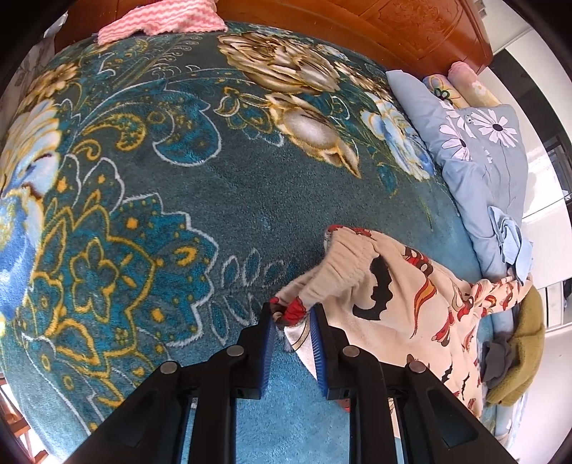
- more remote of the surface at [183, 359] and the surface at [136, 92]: the surface at [136, 92]
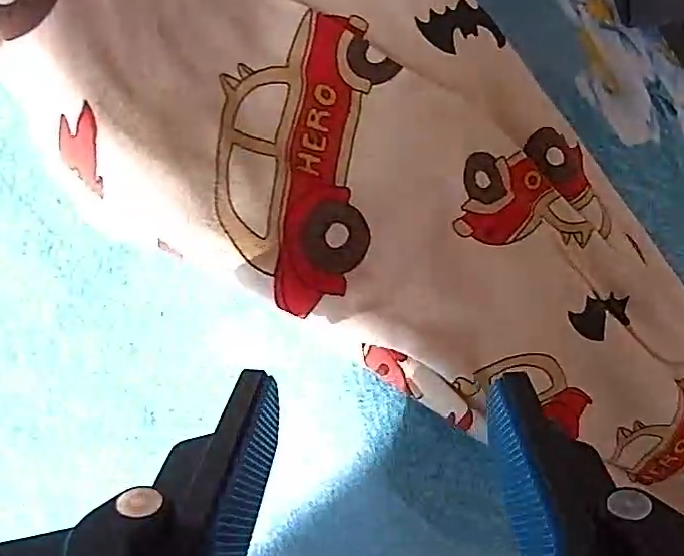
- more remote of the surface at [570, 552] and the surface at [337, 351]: the surface at [337, 351]
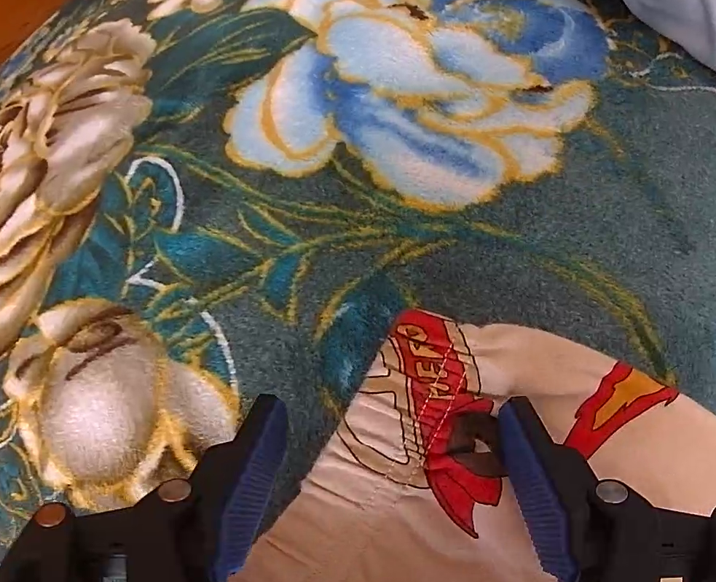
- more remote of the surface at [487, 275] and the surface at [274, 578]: the surface at [487, 275]
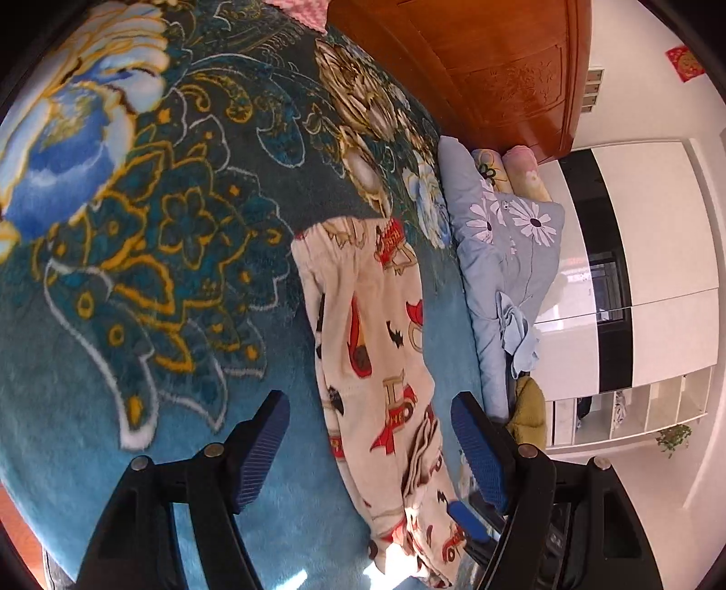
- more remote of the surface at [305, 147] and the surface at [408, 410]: the surface at [408, 410]
